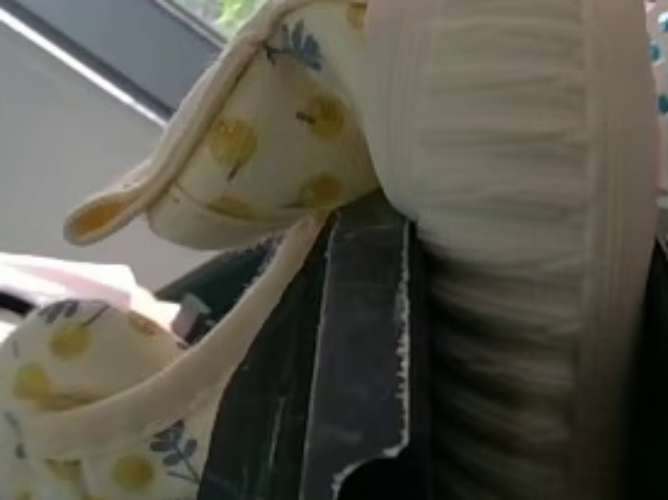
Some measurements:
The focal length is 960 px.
Query: Is the separation between pixel <581, 406> and the camera under 10 centimetres? Reply YES or NO.
Result: YES
Query: depth from camera for pixel <467, 292>
Roughly is fine.
Result: 8 centimetres
Query: Can you estimate how far pixel <530, 445> is from pixel <644, 117>? Roughly is fine.
Result: 3 centimetres
Query: Estimate how far from the lens pixel <574, 343> is. Roughly is fine.
Result: 7 centimetres
Query: Let me know the depth of pixel <535, 132>. Roughly is fine.
Result: 7 centimetres
